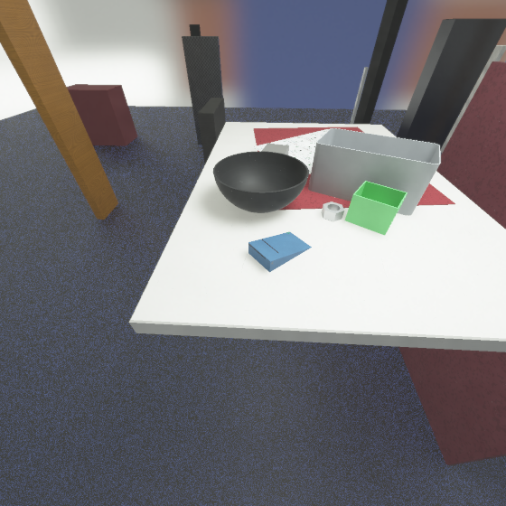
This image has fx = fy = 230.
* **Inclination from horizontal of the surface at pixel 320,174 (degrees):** 90
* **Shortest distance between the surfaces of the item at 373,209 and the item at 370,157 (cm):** 1.1
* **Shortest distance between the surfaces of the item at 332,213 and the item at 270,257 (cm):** 7.0
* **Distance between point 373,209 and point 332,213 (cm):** 6.1
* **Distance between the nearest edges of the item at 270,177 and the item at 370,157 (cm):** 2.9
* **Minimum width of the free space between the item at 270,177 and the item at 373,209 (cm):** 7.4
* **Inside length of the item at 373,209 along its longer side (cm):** 6.2
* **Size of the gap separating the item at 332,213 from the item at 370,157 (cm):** 4.6
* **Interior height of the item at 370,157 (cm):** 8.9
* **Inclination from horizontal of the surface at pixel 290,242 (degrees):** 14
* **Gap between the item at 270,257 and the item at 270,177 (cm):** 4.2
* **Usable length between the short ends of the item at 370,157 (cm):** 18.7
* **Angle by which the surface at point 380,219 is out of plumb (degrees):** 0
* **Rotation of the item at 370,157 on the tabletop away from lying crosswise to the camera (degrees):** 30
